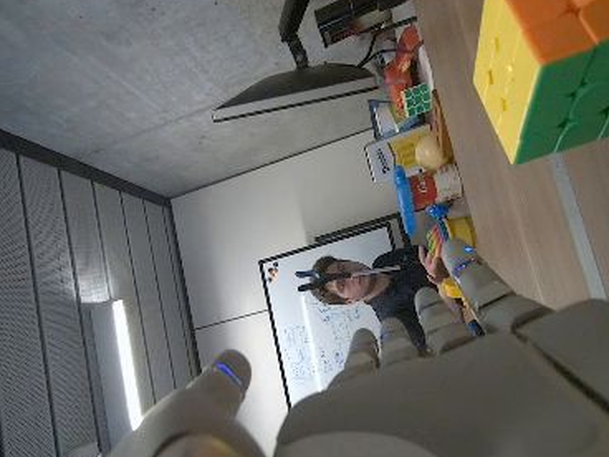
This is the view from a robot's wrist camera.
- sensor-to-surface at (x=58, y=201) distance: 178 cm
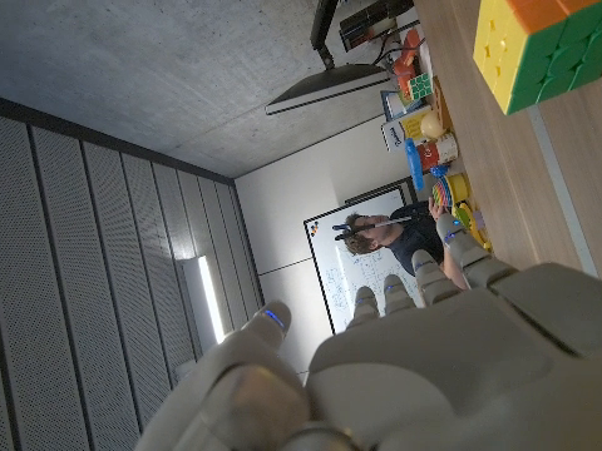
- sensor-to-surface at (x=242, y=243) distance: 253 cm
